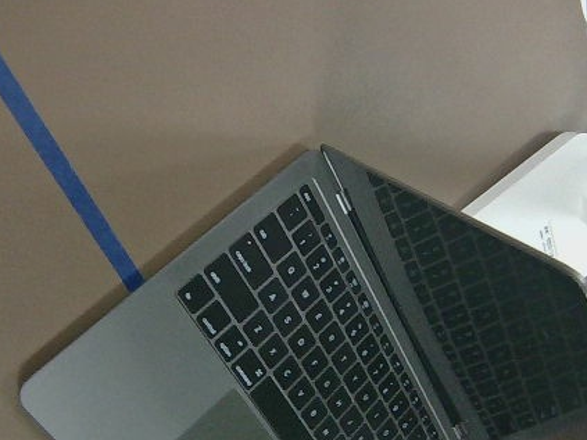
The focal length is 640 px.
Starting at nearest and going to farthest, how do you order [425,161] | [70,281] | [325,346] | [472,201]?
[70,281], [325,346], [425,161], [472,201]

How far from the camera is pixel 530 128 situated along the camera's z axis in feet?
1.632

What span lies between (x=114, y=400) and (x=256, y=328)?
9.0cm

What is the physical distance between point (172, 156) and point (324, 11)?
0.123 metres

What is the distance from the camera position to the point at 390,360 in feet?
1.453

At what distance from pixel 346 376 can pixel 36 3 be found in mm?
281

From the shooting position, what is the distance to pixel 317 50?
1.237 ft

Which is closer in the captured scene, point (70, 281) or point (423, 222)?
point (423, 222)

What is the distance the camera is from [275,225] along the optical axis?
0.372 meters

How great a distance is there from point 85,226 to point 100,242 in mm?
11

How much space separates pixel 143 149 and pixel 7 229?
0.250 feet

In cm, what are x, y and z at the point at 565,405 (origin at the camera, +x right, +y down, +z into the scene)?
(11.2, 7.7, 26.4)

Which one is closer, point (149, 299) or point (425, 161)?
point (149, 299)

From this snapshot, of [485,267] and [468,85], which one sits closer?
[485,267]

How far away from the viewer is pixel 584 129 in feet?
1.754

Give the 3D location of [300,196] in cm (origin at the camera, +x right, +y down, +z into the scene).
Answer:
(0.4, -1.4, 38.0)

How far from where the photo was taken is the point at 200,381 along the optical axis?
35.9 cm

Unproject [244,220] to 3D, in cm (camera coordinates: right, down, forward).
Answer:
(-2.7, 0.0, 36.1)

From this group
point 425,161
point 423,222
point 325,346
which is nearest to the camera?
point 423,222

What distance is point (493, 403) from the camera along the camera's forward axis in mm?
366

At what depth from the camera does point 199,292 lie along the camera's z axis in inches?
13.80

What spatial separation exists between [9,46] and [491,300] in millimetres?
236

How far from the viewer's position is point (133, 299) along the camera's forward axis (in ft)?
1.084
